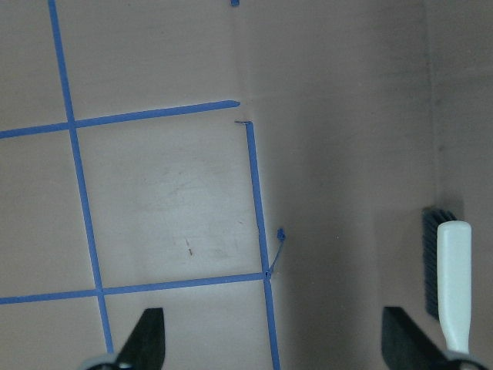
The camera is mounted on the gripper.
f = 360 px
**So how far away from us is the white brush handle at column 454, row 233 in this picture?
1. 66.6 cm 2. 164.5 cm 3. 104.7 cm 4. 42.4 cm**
4

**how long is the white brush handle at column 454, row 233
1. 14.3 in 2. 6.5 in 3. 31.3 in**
2

